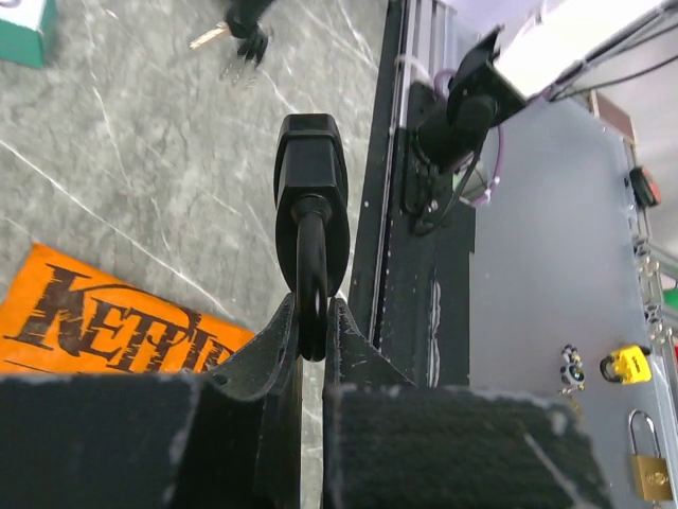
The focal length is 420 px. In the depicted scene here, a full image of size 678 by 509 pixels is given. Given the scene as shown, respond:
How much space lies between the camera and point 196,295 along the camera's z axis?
33.4cm

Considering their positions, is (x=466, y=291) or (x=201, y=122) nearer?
(x=201, y=122)

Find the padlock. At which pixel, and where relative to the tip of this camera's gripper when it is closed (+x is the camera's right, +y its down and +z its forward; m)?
(653,478), offset (0.409, 0.266, 0.376)

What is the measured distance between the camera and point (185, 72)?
390 millimetres

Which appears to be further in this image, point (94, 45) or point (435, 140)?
point (435, 140)

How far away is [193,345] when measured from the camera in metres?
0.29

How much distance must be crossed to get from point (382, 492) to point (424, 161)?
0.49 metres

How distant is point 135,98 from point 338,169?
0.30 metres

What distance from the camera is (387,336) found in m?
0.41

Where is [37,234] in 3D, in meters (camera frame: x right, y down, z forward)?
(-0.214, -0.016, 0.293)

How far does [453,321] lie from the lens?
1.490 ft

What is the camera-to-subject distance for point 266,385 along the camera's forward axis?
7.2cm

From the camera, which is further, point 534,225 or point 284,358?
point 534,225

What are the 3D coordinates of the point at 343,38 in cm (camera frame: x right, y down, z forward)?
(0.8, -27.1, 51.1)

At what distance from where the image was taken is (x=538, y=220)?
594mm

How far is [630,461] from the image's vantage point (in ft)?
1.75

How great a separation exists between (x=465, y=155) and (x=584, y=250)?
30.2 cm

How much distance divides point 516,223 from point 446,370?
0.25 meters
